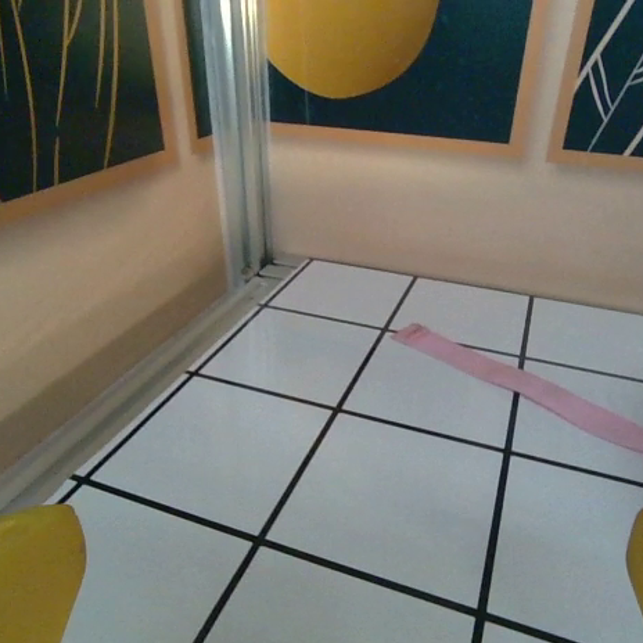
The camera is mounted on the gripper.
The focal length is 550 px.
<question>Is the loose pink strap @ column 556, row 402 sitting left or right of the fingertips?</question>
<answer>right</answer>
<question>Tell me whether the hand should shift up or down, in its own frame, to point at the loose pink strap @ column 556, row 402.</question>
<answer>down</answer>
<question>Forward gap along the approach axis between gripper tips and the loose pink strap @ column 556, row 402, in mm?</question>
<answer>216</answer>
